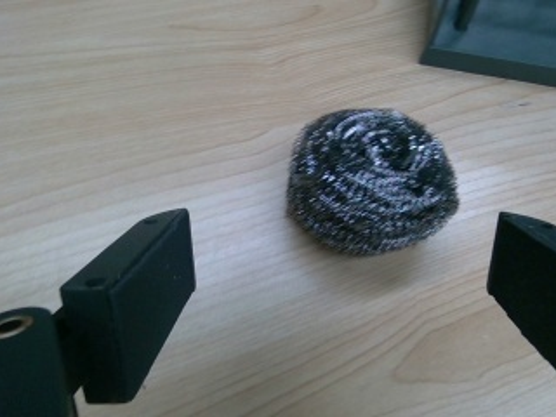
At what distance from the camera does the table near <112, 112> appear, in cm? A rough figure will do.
~20 cm

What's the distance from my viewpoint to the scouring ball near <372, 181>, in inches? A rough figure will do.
~5 in

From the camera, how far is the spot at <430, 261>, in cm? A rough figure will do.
~17 cm

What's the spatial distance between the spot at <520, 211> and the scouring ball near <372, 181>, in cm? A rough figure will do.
~10 cm

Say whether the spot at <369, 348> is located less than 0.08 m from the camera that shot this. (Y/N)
N

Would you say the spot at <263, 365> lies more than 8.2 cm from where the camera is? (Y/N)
Y

